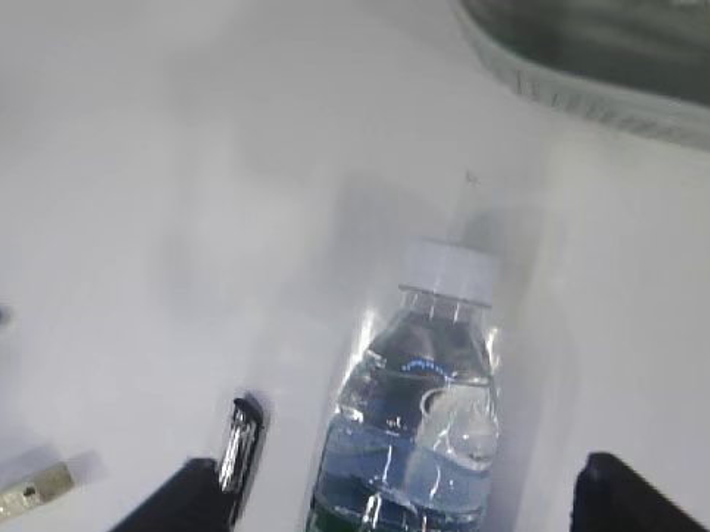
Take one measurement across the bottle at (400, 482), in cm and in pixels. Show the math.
Actual size ≈ 5.7 cm
Edge pixels: (319, 464), (485, 501)
Size in pixels = √((485 - 319)² + (501 - 464)²) = 170 px
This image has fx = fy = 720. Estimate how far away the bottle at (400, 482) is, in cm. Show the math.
Distance = focal length · actual size / size in pixels = 720 · 5.7 / 170 = 24.1 cm
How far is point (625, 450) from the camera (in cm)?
26.9
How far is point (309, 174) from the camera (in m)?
0.277
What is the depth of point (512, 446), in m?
0.275
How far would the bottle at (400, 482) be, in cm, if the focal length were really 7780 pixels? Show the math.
Distance = focal length · actual size / size in pixels = 7780 · 5.7 / 170 = 260.9 cm
